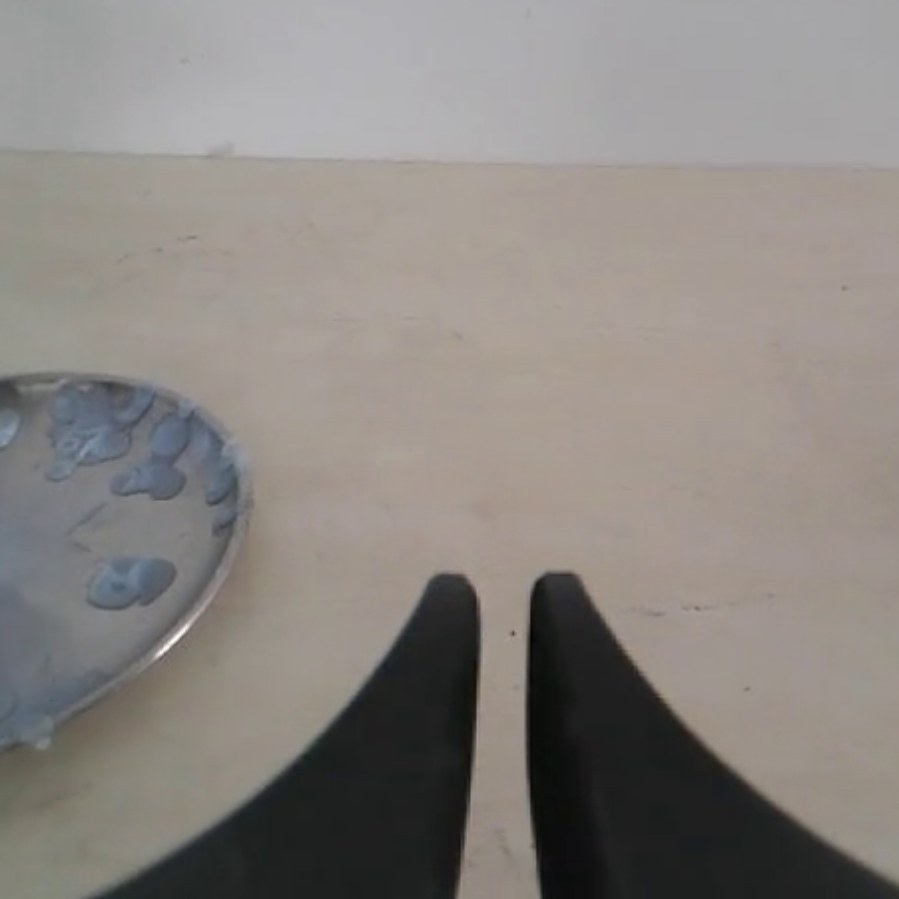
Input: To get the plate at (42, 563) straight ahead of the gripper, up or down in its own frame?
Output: Down.
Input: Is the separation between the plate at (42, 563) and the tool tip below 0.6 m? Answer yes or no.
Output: Yes.
